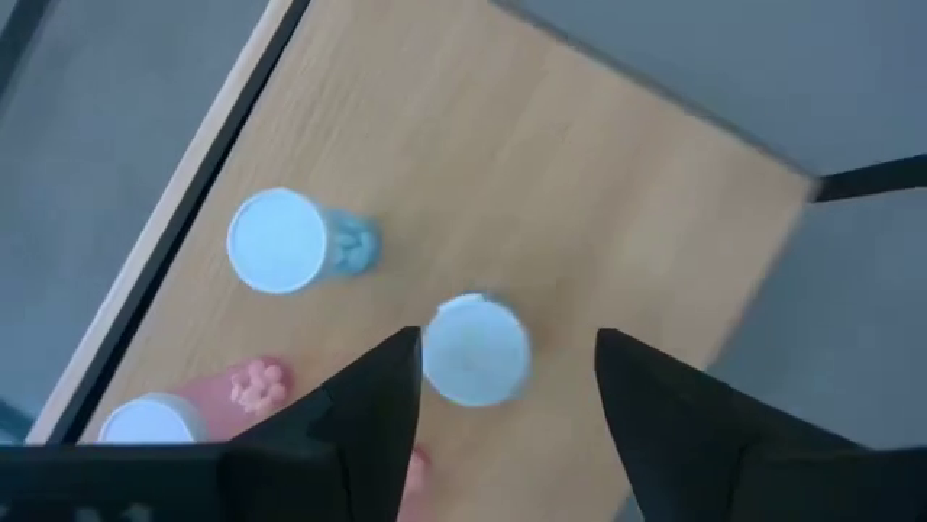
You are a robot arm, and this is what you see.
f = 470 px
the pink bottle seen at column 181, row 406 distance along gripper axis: 0.7cm.
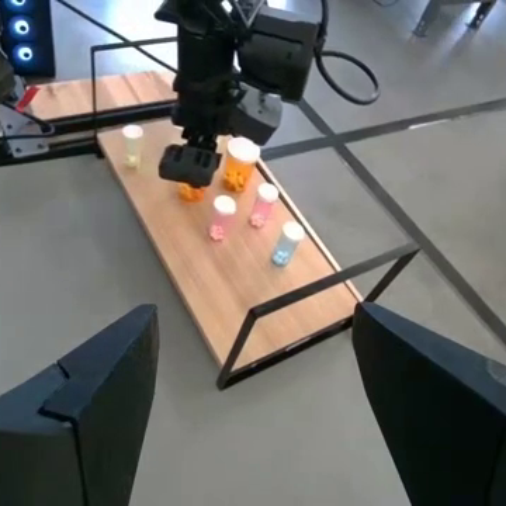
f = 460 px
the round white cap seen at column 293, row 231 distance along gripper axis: 42.0cm.
